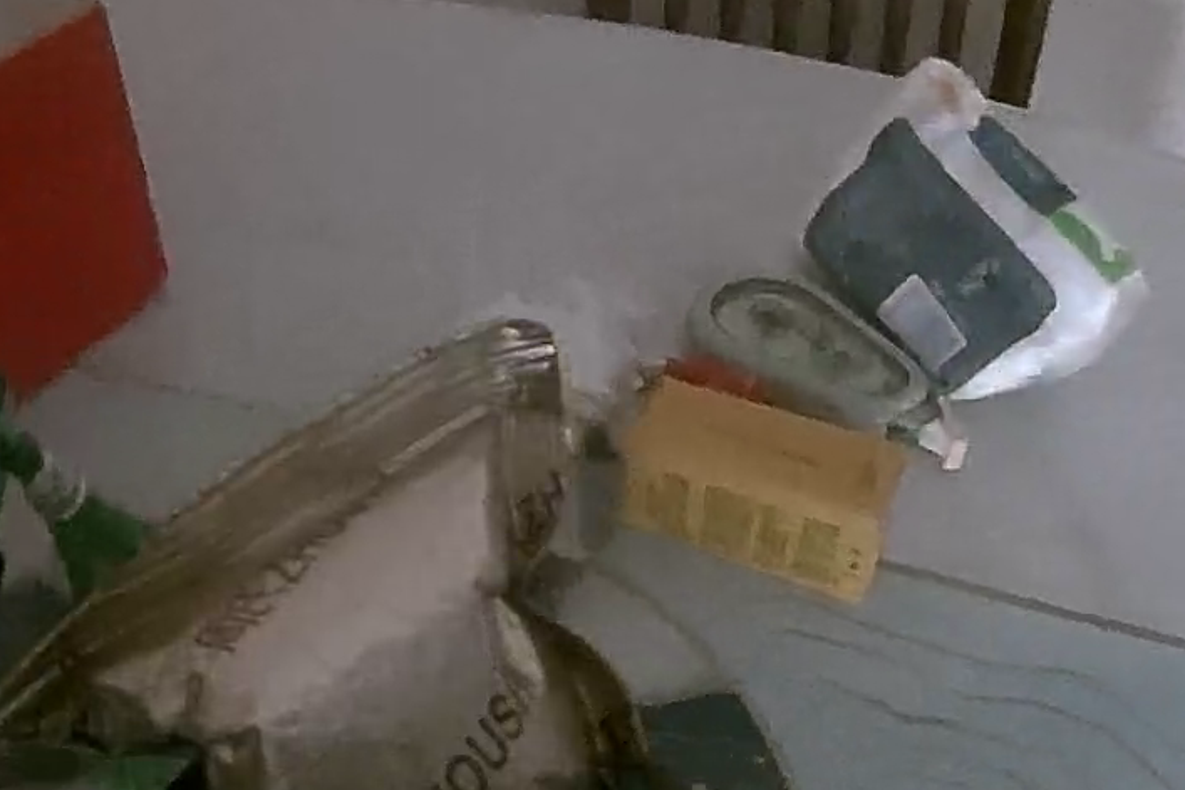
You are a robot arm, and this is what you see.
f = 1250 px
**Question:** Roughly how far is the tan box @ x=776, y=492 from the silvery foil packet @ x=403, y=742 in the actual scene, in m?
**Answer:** 0.192 meters

